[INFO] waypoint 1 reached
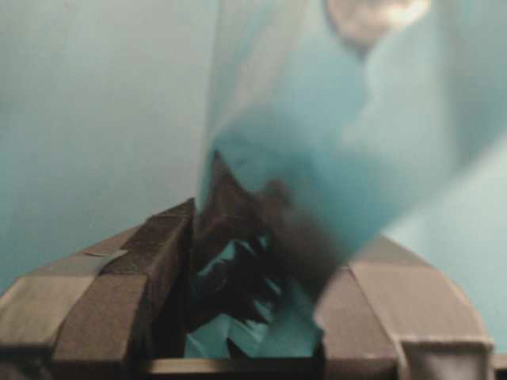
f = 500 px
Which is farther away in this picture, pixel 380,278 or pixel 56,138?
pixel 56,138
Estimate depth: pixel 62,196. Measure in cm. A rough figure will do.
18 centimeters
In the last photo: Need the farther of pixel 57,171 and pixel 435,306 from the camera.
pixel 57,171
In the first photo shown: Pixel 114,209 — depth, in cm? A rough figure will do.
18 centimeters
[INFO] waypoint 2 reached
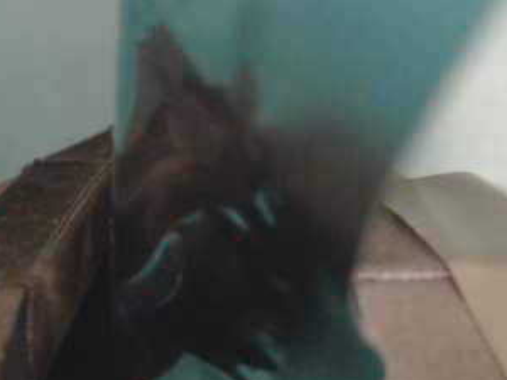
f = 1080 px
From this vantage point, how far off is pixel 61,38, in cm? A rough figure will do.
19 centimeters
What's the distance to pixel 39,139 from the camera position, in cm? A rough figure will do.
18 centimeters
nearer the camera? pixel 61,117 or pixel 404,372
pixel 404,372
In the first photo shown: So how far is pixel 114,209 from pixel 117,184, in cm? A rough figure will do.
1 centimeter
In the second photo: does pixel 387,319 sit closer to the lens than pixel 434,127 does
yes
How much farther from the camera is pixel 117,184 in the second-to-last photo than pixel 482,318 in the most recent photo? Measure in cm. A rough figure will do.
10 centimeters
